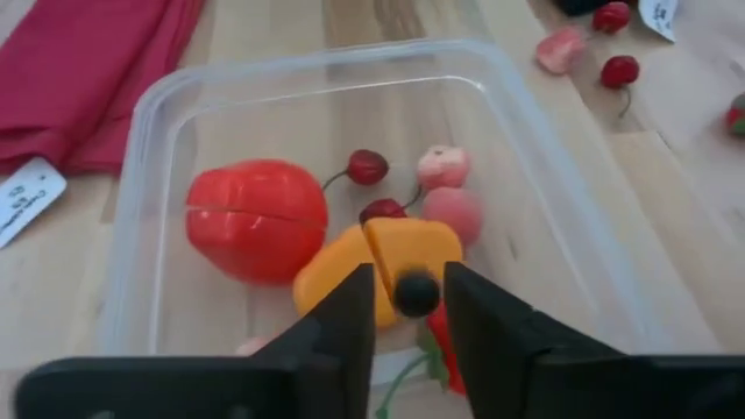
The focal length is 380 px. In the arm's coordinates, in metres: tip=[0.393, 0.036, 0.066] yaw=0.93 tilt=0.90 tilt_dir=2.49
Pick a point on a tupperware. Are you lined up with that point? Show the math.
Tupperware: at (394, 98)
Where the gripper would land if it went straight down: (392, 338)
Gap right in the picture ~ 0.004 m
Gap up in the picture ~ 0.162 m
Picture right, in the arm's axes = (cos(yaw), sin(yaw)) = (cos(0.93), sin(0.93)) = (0.598, 0.802)
Picture up, in the arm's axes = (-sin(yaw), cos(yaw)) = (-0.802, 0.598)
Move = gap right * picture right + gap up * picture up = 0.004 * (0.598, 0.802) + 0.162 * (-0.802, 0.598) = (-0.128, 0.100) m
New position = tip + move = (0.393, 0.036) + (-0.128, 0.100) = (0.265, 0.136) m
Length of the move = sqrt((-0.128)**2 + 0.100**2) = 0.162 m
Lined up (within 0.02 m)? 0.162 >= 0.02, so no
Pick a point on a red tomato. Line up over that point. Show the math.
Red tomato: at (257, 214)
Where the gripper would land if it went straight down: (392, 338)
Gap right in the picture ~ -0.056 m
Gap up in the picture ~ 0.035 m
Picture right, in the arm's axes = (cos(yaw), sin(yaw)) = (cos(0.93), sin(0.93)) = (0.598, 0.802)
Picture up, in the arm's axes = (-sin(yaw), cos(yaw)) = (-0.802, 0.598)
Move = gap right * picture right + gap up * picture up = -0.056 * (0.598, 0.802) + 0.035 * (-0.802, 0.598) = (-0.062, -0.024) m
New position = tip + move = (0.393, 0.036) + (-0.062, -0.024) = (0.331, 0.012) m
Length of the move = sqrt((-0.062)**2 + (-0.024)**2) = 0.066 m
Lined up before moving (within 0.02 m)? 0.066 >= 0.02, so no
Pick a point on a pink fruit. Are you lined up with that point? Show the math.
Pink fruit: at (451, 205)
Where the gripper would land if it went straight down: (392, 338)
Gap right in the picture ~ 0.027 m
Gap up in the picture ~ 0.055 m
Picture right, in the arm's axes = (cos(yaw), sin(yaw)) = (cos(0.93), sin(0.93)) = (0.598, 0.802)
Picture up, in the arm's axes = (-sin(yaw), cos(yaw)) = (-0.802, 0.598)
Move = gap right * picture right + gap up * picture up = 0.027 * (0.598, 0.802) + 0.055 * (-0.802, 0.598) = (-0.028, 0.055) m
New position = tip + move = (0.393, 0.036) + (-0.028, 0.055) = (0.365, 0.091) m
Length of the move = sqrt((-0.028)**2 + 0.055**2) = 0.062 m
Lined up (within 0.02 m)? 0.062 >= 0.02, so no
